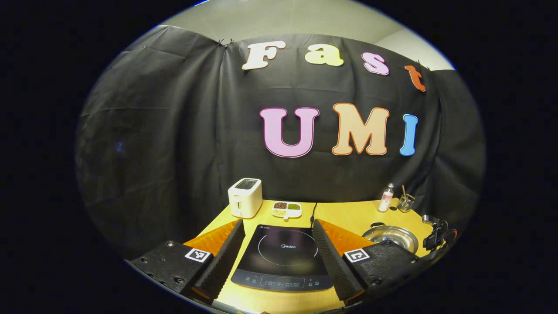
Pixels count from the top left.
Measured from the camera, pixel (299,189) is 76.0 cm away.
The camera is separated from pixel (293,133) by 70.4 cm.
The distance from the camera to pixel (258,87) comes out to 69.1 cm.
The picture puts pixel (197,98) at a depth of 62.6 cm.
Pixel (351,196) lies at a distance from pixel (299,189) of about 31.6 cm.
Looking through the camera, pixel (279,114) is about 69.6 cm away.
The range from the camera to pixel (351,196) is 71.0 cm.
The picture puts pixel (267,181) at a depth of 78.5 cm.
